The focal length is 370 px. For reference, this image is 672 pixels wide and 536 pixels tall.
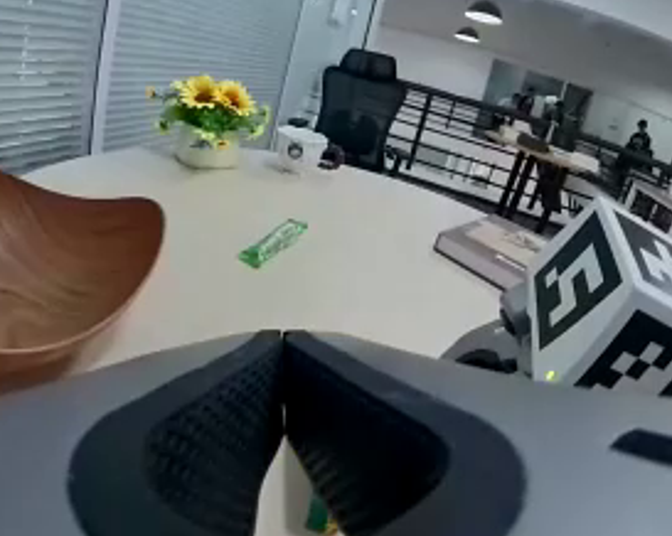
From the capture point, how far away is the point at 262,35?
1.158 meters

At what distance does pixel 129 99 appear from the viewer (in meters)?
0.701

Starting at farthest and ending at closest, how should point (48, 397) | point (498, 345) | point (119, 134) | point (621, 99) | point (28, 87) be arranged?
point (621, 99) → point (119, 134) → point (28, 87) → point (498, 345) → point (48, 397)

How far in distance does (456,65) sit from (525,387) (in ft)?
14.976

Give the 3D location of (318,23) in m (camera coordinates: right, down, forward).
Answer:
(-0.060, -1.265, 1.654)

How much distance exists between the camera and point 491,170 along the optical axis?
372.7 cm

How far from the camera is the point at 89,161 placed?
528 mm

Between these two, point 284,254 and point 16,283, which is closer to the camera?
point 16,283

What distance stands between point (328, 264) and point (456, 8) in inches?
168.29

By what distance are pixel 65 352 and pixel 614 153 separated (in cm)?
476.5

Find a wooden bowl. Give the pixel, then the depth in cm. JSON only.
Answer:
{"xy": [3, 276], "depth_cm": 25.9}

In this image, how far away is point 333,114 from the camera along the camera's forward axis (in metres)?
2.025

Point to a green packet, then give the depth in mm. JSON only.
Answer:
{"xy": [274, 242], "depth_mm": 457}

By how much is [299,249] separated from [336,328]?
0.147 metres

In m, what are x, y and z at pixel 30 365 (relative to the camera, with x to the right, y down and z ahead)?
(-0.174, 0.069, 0.183)

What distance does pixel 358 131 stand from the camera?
2.053 metres

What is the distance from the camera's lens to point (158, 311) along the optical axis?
0.325 m

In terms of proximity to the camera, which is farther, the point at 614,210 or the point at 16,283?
the point at 16,283

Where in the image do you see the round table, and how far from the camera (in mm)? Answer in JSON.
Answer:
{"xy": [208, 276], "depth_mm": 390}

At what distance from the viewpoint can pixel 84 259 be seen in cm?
30.4
